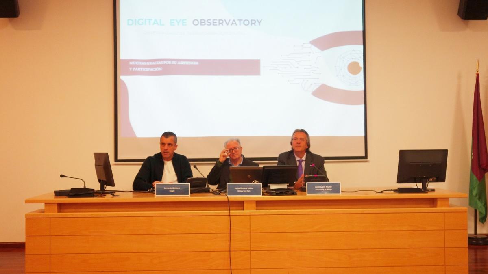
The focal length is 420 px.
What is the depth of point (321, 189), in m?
2.957
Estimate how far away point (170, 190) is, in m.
2.928
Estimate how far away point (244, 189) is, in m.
2.914
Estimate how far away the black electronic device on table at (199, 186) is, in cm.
332.0
